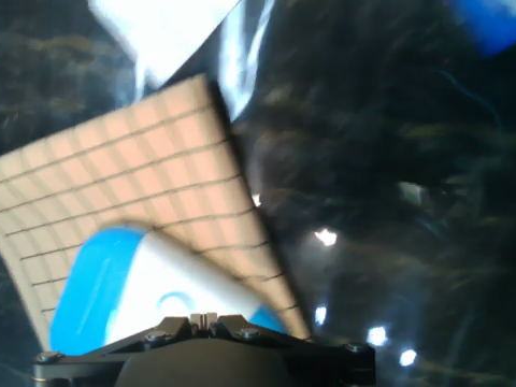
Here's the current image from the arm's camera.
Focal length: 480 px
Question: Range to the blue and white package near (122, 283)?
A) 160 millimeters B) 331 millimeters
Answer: B

